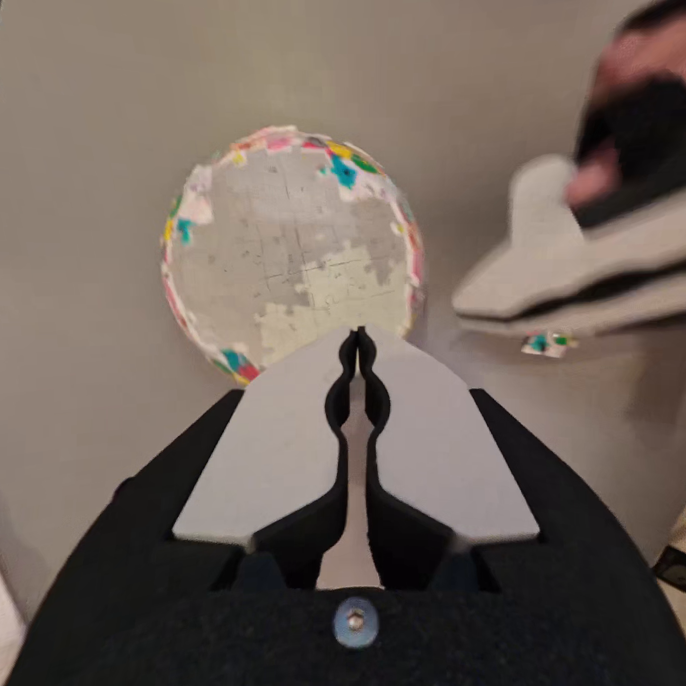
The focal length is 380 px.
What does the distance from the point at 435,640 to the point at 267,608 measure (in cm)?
2.2

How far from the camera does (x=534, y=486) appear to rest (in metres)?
0.068

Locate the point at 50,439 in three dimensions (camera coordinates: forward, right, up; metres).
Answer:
(0.298, -0.220, -0.075)

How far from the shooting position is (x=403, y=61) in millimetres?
249

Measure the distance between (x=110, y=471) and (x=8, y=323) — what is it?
0.128 m

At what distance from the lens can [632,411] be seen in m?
0.278

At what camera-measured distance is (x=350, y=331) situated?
0.120 meters

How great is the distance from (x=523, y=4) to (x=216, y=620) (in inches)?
13.27

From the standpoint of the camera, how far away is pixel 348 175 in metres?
0.154

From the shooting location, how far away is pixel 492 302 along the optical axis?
0.147 meters

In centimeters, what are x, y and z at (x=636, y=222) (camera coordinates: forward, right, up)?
(11.3, 9.0, 3.6)

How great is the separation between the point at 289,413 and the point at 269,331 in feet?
0.259

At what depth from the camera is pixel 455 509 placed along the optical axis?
65 mm

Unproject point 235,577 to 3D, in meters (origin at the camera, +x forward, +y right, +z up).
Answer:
(0.058, -0.016, -0.036)

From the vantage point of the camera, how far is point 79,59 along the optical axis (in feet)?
0.841

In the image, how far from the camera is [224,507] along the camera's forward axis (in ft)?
0.221
